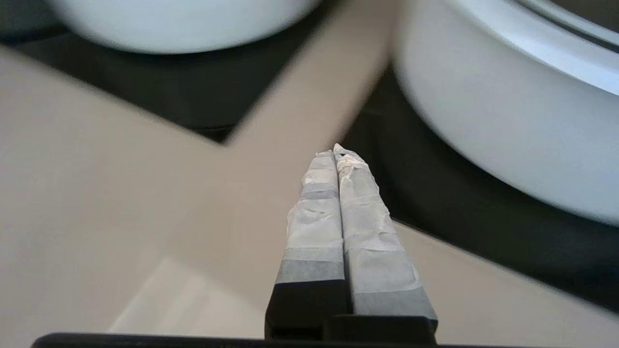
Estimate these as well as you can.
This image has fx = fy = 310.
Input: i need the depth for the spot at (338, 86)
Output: Roughly 30.1 cm.
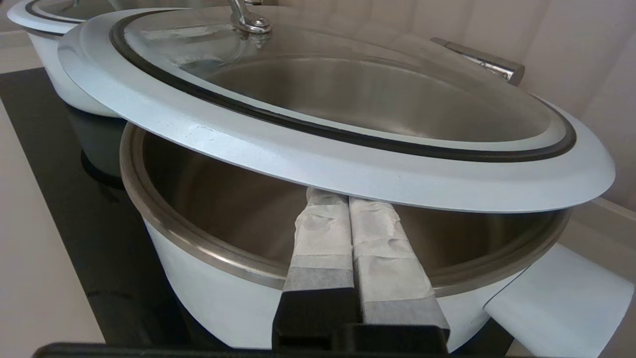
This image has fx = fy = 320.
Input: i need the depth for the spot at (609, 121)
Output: Roughly 32.7 cm.
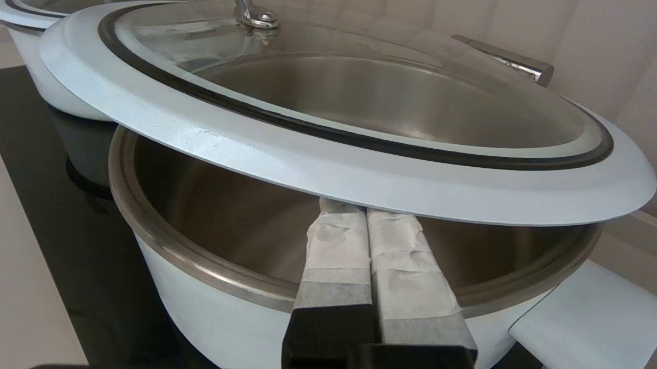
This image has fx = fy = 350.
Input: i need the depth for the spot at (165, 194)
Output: Roughly 22.8 cm.
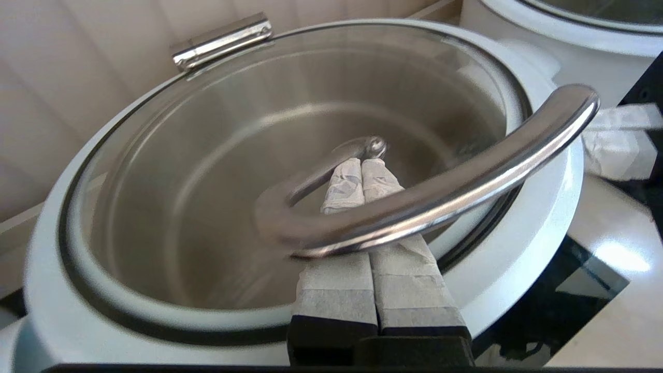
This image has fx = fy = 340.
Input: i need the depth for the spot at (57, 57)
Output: Roughly 27.7 cm.
